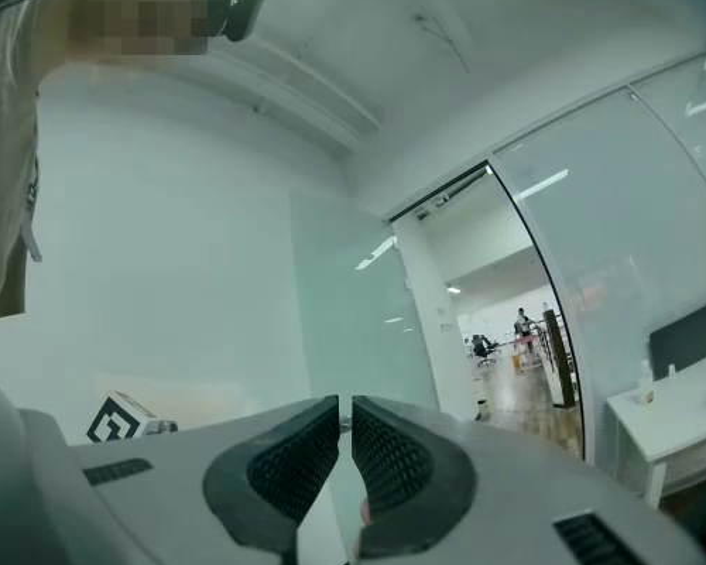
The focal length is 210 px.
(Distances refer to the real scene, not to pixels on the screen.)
point-to-point distance point (407, 112)–point (325, 98): 0.76 meters.
point (446, 326) z distance from camera: 2.65 meters.
point (326, 208) depth: 1.32 meters.
point (321, 132) depth estimate: 1.93 meters.
camera-to-point (404, 297) distance: 1.43 meters.
